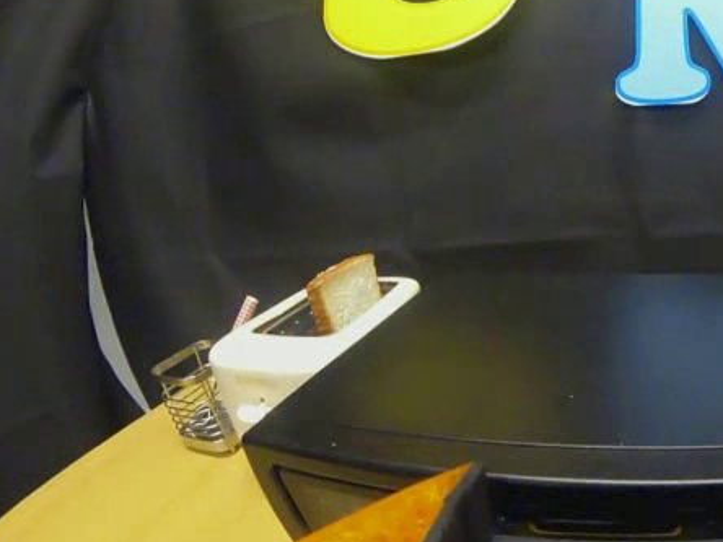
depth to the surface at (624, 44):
51.6 cm
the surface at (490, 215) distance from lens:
62.7 cm
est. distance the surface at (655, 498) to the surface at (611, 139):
53.0 cm
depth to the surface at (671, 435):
14.0 cm
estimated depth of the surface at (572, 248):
58.9 cm
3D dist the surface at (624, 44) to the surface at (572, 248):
28.9 cm
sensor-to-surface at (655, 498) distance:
12.2 cm
